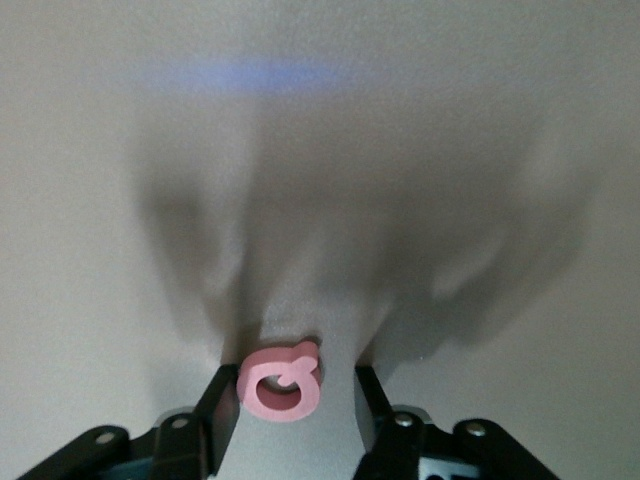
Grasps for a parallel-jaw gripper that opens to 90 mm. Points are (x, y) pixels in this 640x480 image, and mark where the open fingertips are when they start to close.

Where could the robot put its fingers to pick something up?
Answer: [[214, 364], [348, 384]]

